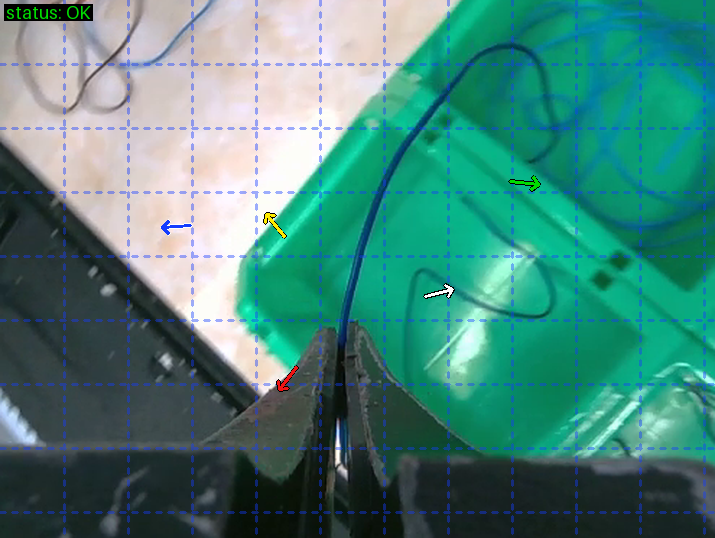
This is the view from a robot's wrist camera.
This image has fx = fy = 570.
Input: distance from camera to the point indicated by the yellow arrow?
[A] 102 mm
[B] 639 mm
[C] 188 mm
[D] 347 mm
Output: [D]
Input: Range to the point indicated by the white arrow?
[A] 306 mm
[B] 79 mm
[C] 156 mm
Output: [A]
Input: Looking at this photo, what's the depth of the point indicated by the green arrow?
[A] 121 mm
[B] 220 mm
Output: [B]
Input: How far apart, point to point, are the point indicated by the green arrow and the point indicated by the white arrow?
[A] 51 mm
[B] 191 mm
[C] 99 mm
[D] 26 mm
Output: [C]
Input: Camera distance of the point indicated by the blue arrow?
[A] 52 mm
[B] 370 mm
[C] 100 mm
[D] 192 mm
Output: [B]
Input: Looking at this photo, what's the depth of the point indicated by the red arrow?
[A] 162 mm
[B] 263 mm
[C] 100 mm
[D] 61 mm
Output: [C]
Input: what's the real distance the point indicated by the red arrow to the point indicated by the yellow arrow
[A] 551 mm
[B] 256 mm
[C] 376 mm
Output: [B]
